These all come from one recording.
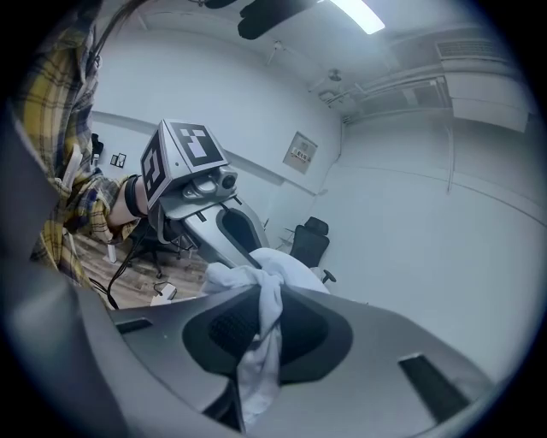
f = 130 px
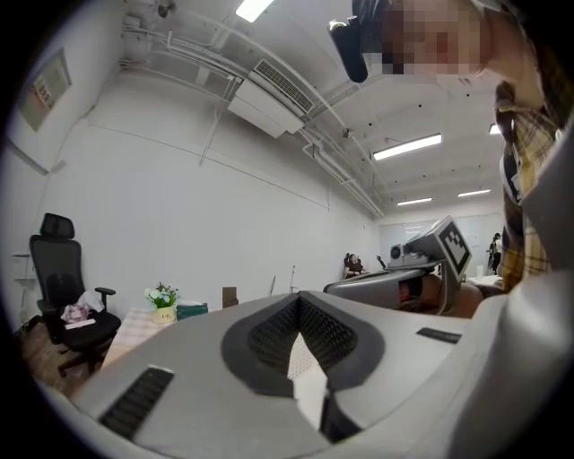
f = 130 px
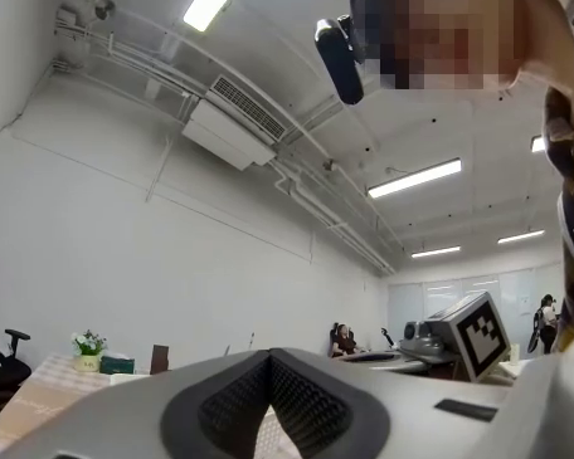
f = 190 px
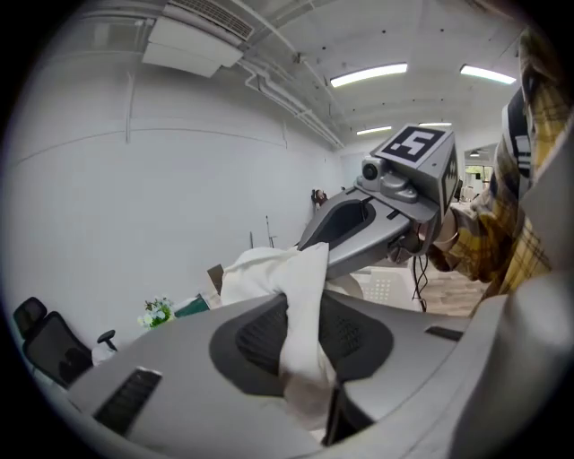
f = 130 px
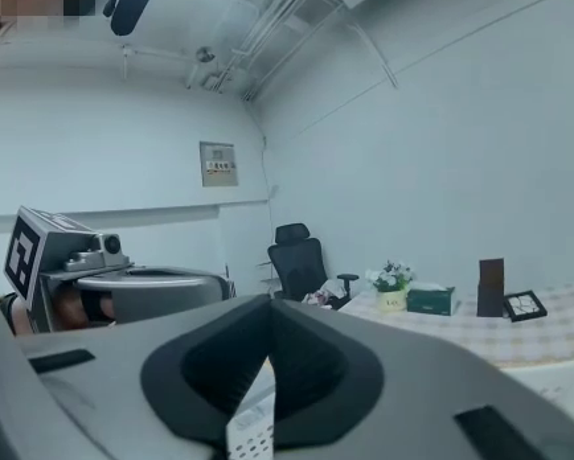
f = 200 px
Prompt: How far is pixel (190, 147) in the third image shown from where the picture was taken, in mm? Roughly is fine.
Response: 2018 mm

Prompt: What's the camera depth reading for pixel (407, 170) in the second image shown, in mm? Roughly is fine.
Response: 3262 mm

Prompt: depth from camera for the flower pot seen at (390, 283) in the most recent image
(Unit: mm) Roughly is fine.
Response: 678 mm

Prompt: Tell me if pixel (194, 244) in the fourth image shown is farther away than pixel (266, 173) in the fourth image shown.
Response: No

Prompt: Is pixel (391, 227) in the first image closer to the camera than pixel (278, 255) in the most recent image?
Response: Yes

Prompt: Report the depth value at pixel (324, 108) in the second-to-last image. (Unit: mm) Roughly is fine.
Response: 2969 mm

